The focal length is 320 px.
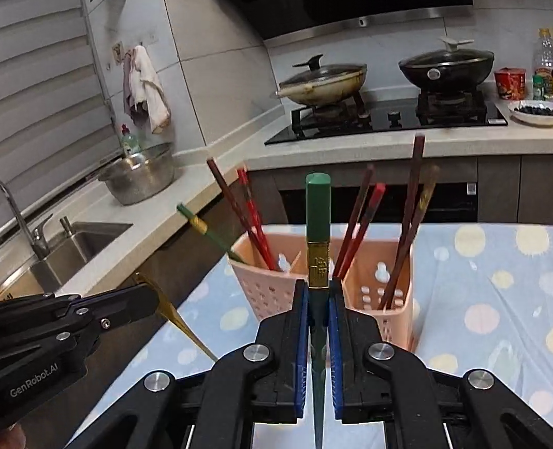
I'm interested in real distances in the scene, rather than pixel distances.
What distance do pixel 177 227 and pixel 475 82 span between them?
947 millimetres

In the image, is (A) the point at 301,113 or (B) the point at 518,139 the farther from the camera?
(A) the point at 301,113

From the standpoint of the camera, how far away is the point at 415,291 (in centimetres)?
41.0

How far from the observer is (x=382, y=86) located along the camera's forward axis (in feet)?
3.964

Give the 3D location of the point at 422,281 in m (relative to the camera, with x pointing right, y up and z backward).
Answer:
(0.206, -0.083, -0.421)

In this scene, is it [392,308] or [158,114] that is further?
[158,114]

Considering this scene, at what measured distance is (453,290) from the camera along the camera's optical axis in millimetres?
385

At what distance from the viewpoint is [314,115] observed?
3.693 feet

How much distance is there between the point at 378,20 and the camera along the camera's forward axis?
102.3cm

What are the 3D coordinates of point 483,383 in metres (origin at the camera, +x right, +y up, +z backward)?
(0.049, -0.040, -0.059)

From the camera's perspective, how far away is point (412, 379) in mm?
66

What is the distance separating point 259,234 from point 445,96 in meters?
0.859

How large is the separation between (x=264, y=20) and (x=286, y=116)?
45.1 cm

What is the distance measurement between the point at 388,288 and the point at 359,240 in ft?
0.207

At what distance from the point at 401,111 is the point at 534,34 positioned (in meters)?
0.693

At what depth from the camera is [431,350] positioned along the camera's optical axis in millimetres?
321

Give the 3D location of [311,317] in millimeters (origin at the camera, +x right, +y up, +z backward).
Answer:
(12, -33, -111)

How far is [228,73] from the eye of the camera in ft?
3.666

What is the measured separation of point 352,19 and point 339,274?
1151mm

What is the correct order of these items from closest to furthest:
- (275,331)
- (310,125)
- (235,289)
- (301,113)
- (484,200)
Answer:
(275,331)
(235,289)
(484,200)
(310,125)
(301,113)

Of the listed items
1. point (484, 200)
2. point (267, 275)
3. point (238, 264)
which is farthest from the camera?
point (484, 200)

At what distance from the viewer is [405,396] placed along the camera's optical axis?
0.061 metres

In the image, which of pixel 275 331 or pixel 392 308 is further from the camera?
pixel 392 308
